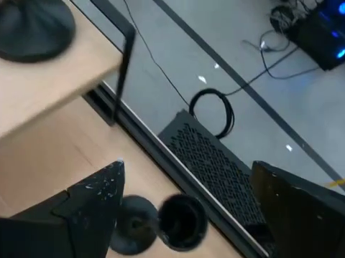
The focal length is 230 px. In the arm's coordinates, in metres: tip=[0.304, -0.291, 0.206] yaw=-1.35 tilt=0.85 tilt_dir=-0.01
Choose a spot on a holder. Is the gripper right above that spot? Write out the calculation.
Holder: at (148, 222)
Where the gripper would land: (131, 215)
Error right in the image ~ 0.019 m
Error up in the image ~ -0.007 m
Image right, in the arm's axes = (cos(yaw), sin(yaw)) = (cos(-1.35), sin(-1.35)) = (0.219, -0.976)
Image up, in the arm's axes = (-sin(yaw), cos(yaw)) = (0.976, 0.219)
Move = error right * image right + error up * image up = 0.019 * (0.219, -0.976) + (-0.007) * (0.976, 0.219) = (-0.003, -0.020) m
Target = tip + move = (0.304, -0.291) + (-0.003, -0.020) = (0.301, -0.311) m
Distance to move = sqrt((-0.003)**2 + (-0.020)**2) = 0.02022 m
Lined up (within 0.02 m)? 0.02022 >= 0.02, so no
